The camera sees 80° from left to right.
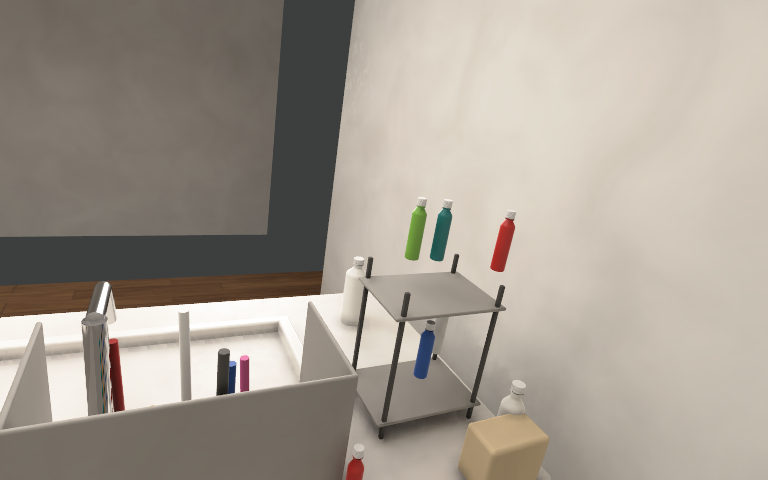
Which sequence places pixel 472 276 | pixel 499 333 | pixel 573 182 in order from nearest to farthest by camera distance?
pixel 573 182
pixel 499 333
pixel 472 276

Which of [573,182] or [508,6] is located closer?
[573,182]

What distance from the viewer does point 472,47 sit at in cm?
146.2

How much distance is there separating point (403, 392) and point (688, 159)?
781 mm

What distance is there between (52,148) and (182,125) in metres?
0.951

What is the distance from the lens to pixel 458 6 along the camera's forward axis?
60.05 inches

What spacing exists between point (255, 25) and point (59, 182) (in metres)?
2.008

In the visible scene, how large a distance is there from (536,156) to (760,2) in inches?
21.11

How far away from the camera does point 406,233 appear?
185.7 cm

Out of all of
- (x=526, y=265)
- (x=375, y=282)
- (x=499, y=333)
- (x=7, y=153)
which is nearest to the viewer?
(x=375, y=282)

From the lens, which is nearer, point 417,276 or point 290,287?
point 417,276

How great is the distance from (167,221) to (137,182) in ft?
1.358

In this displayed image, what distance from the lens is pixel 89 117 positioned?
356.8 centimetres

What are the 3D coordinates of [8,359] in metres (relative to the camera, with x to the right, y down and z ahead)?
(-0.877, 0.279, 1.076)

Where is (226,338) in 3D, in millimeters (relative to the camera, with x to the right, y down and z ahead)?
(-441, 276, 1290)

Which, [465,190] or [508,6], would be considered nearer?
[508,6]

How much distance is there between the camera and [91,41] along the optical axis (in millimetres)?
3405

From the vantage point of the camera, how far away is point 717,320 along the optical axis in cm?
83.9

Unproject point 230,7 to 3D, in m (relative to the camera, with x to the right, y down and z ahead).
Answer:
(-1.234, -1.869, 3.705)

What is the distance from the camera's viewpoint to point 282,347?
1.291 meters

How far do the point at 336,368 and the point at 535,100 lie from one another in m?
0.865

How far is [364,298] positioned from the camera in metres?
1.083

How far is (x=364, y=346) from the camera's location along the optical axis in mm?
1359
